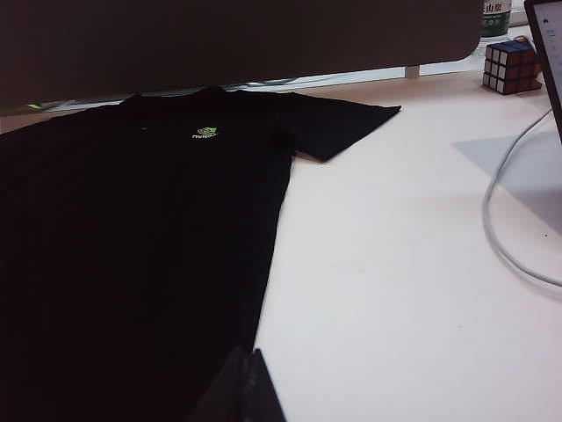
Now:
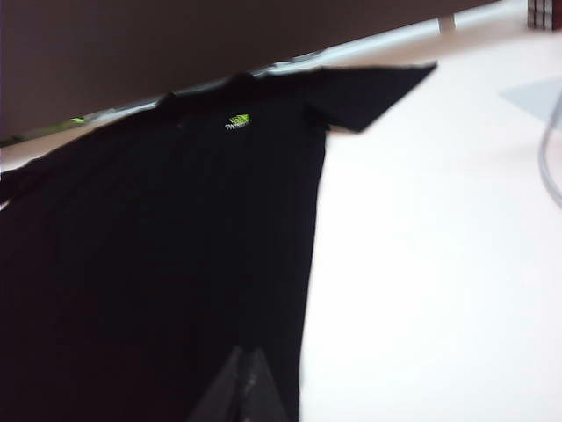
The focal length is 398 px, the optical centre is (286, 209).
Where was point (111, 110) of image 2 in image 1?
[72, 102]
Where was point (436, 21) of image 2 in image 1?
[403, 69]
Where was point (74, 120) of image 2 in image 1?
[31, 106]
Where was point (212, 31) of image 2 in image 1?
[189, 41]
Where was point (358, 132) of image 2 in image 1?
[323, 161]
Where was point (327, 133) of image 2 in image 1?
[293, 158]
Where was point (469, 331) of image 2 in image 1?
[411, 363]
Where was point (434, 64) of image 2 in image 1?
[398, 108]
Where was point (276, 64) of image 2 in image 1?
[249, 84]
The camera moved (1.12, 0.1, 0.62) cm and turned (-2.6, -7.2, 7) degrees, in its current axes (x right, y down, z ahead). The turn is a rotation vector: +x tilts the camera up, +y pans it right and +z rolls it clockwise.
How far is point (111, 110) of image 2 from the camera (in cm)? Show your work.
In image 1: (72, 102)
Lens distortion: small
Corrected for the turn = (72, 102) rotated by (2.6, 7.2, -7) degrees = (119, 112)
Shift in x = 119 - 111 = 8 px, too small to triangulate
Estimated depth ~ 81.7 cm
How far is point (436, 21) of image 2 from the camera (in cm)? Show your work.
In image 1: (403, 69)
Lens distortion: small
Corrected for the turn = (403, 69) rotated by (2.6, 7.2, -7) degrees = (442, 24)
Shift in x = 442 - 436 = 6 px, too small to triangulate
Estimated depth ~ 64.4 cm
